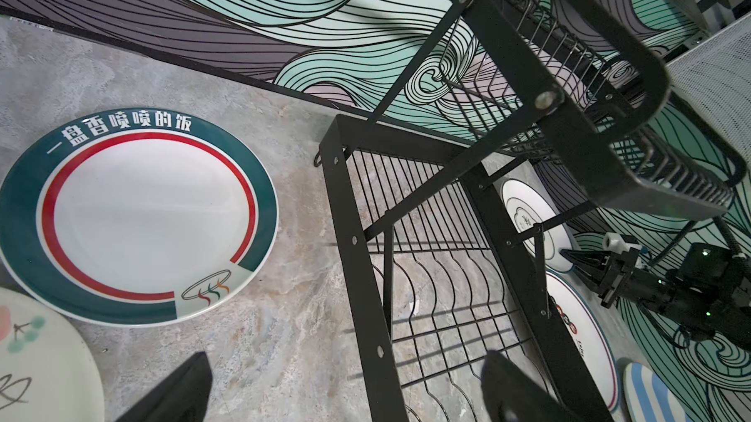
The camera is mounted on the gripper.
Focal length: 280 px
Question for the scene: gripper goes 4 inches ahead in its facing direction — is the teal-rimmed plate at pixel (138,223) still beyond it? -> Yep.
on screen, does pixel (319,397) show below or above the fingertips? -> Below.
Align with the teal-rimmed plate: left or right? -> Left.
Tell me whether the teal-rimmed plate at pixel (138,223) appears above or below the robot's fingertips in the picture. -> Above.
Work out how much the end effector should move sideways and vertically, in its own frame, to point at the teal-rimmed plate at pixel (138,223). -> Left by 7.1 inches, down by 1.5 inches.
